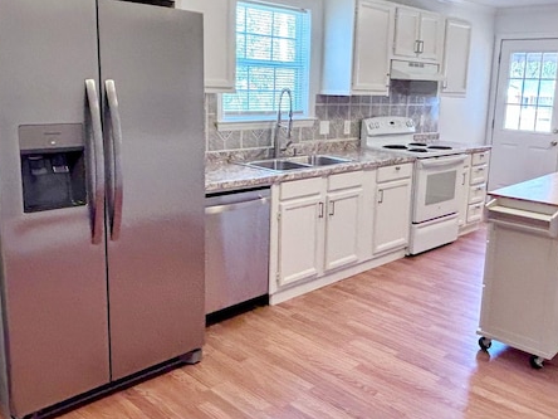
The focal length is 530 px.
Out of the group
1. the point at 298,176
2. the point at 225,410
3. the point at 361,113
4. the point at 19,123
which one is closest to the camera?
the point at 19,123

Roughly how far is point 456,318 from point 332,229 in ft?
3.34

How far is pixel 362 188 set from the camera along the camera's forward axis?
387cm

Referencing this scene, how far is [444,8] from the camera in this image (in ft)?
17.6

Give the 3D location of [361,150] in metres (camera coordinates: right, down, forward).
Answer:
(0.73, -0.52, 4.60)

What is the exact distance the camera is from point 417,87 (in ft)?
17.1

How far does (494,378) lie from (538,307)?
0.44m

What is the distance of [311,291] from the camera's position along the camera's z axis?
3770mm

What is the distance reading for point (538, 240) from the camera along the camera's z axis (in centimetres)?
266

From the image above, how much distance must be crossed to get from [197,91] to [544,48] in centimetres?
481

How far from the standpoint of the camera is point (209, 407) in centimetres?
247

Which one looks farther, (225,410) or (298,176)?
(298,176)

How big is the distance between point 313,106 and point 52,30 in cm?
252

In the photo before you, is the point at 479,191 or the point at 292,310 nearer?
the point at 292,310

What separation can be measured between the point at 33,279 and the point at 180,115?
3.02 feet

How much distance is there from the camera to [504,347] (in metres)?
3.01

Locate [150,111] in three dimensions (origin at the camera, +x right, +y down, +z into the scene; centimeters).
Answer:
(-57, -44, 238)

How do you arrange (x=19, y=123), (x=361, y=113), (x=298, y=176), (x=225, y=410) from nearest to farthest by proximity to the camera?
(x=19, y=123) → (x=225, y=410) → (x=298, y=176) → (x=361, y=113)

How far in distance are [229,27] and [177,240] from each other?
1394 millimetres

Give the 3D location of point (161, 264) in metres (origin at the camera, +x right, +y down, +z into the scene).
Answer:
(-0.55, 0.26, 2.58)

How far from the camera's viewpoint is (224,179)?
307 cm

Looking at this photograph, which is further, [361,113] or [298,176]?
[361,113]

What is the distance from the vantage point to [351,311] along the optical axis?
346 centimetres
